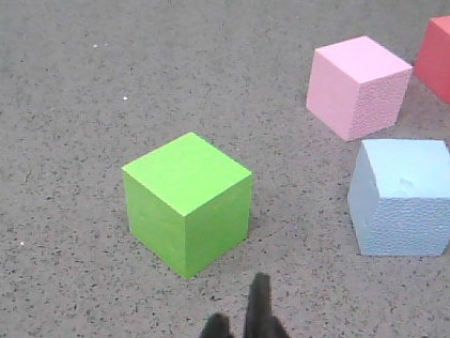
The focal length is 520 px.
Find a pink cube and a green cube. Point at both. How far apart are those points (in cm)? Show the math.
Pink cube: at (359, 79), depth ≈ 43.3 cm
Green cube: at (188, 193), depth ≈ 32.2 cm
Gap across the image ≈ 16.3 cm
Depth gap = 43.3 − 32.2 = 11.1 cm
Distance = √(gap across the image² + depth gap²) = √(16.3² + 11.1²) = 19.7 cm
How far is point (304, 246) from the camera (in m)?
0.382
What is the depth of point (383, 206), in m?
0.345
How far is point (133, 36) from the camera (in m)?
0.582
